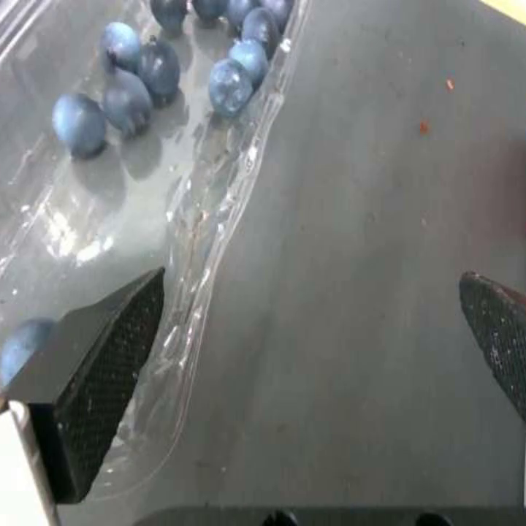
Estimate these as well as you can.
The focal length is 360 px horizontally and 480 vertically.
Quick one: is the blueberries under 3 cm wide?
Yep.

Can you tell how far the blueberries is from the camera, in centimetres? No need to be exact.
Along the camera's viewing axis, the blueberries are 16 cm out.

